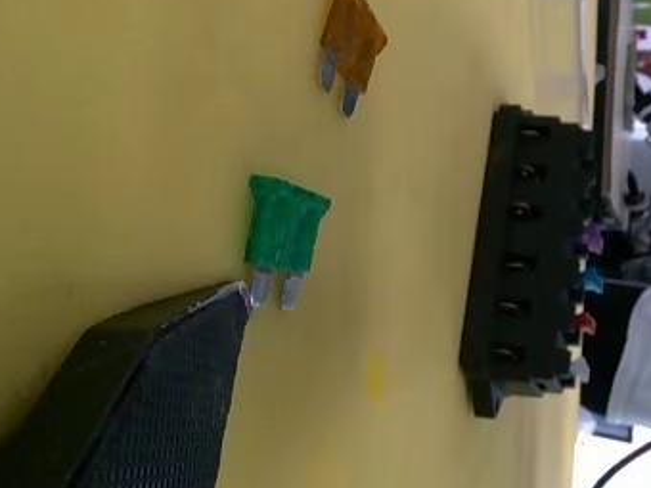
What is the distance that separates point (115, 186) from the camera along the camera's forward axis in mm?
84

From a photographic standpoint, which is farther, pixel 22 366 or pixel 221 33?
pixel 221 33

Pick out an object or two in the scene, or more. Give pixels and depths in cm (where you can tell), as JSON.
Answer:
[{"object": "fuse box", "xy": [529, 259], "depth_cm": 23.3}, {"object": "clear cover", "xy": [558, 39]}]

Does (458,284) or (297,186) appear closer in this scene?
(297,186)

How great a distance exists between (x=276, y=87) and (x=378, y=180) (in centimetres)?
4.5

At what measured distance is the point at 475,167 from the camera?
238 millimetres

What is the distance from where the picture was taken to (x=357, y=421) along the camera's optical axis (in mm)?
150

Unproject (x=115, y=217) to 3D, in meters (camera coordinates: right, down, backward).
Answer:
(-0.022, -0.003, -0.084)

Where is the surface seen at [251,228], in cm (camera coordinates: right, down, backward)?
(-1.0, -0.2, -11.0)

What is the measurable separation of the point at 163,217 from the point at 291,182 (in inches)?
1.28

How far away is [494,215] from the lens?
0.241 meters

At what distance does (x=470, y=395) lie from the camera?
0.248 meters

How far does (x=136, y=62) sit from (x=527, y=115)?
0.196 m

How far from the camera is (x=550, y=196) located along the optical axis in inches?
9.41

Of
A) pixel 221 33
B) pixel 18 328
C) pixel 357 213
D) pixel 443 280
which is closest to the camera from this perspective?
pixel 18 328

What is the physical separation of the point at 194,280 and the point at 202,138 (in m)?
0.018

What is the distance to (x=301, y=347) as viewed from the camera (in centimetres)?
12.6

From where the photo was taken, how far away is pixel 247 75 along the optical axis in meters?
0.107
